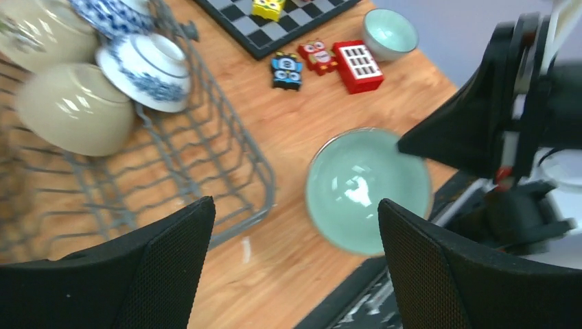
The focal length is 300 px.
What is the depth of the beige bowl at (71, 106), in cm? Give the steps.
True size ≈ 9.0 cm
Opposite edges: (47, 141), (108, 81)
Apparent size = √((108 − 47)² + (141 − 81)²) = 86 px
Depth = focal length × true size ÷ apparent size = 300 × 9.0 ÷ 86 = 31.4 cm
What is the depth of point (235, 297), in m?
0.36
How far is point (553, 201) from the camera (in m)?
0.35
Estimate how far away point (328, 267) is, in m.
0.40
